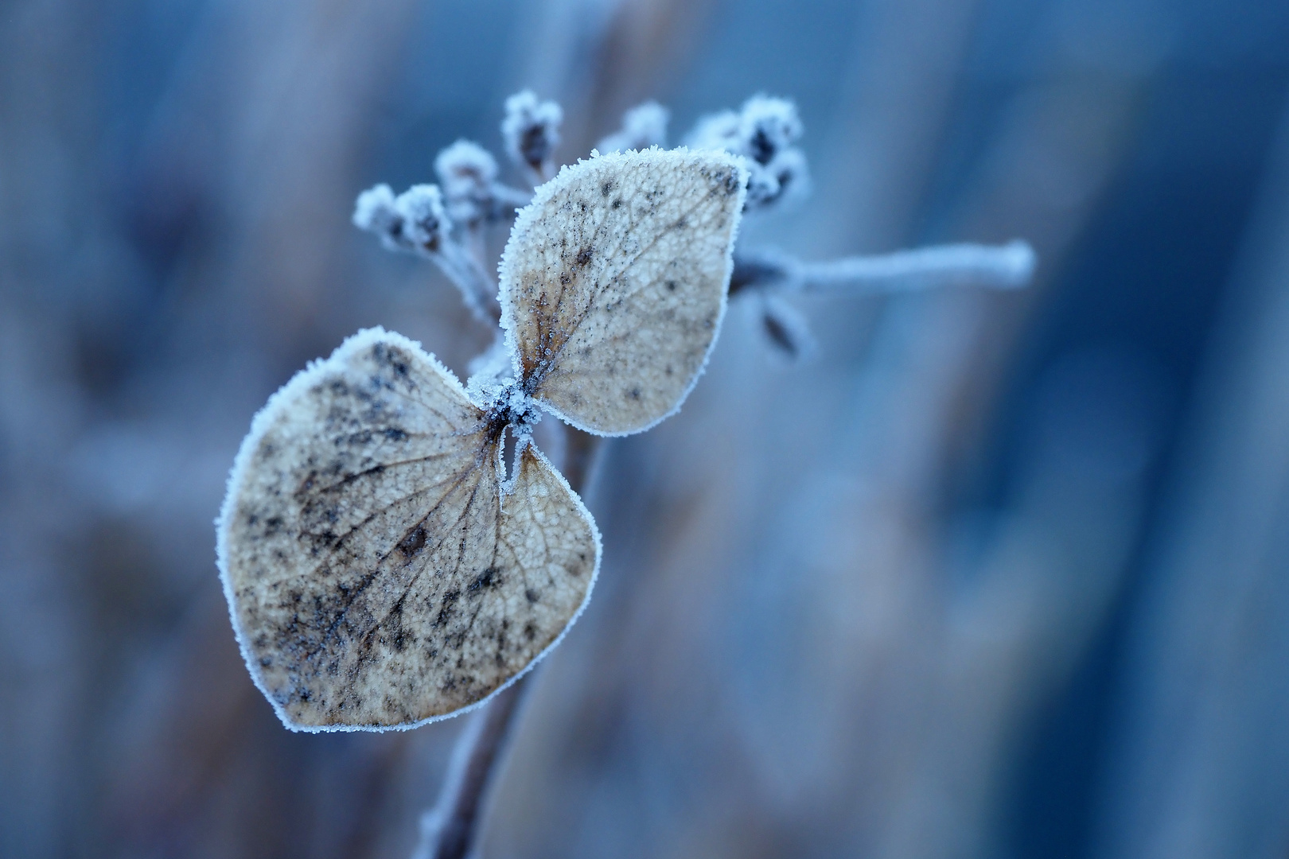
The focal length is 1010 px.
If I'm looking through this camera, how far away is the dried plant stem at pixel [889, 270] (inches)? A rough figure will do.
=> 2 inches
